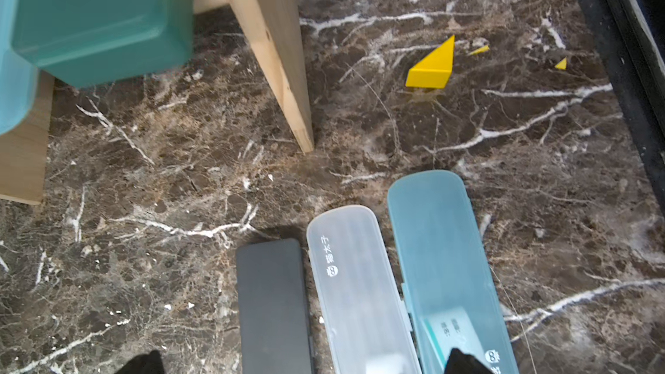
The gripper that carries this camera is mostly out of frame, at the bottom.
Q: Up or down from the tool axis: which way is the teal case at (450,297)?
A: Shift down.
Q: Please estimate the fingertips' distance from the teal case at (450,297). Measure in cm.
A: 22.6 centimeters in a straight line.
